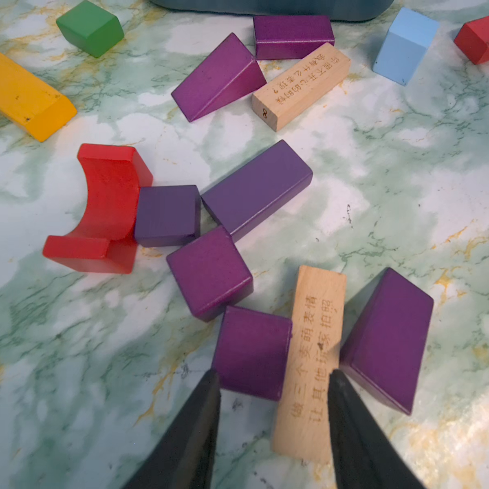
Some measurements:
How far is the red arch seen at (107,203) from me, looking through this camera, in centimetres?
14.7cm
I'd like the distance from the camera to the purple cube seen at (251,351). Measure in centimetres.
11.3cm
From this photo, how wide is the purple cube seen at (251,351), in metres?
0.029m
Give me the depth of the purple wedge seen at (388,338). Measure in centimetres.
12.7cm
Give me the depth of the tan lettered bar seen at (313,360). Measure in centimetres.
12.5cm
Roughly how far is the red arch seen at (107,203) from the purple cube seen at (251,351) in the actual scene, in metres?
0.105m
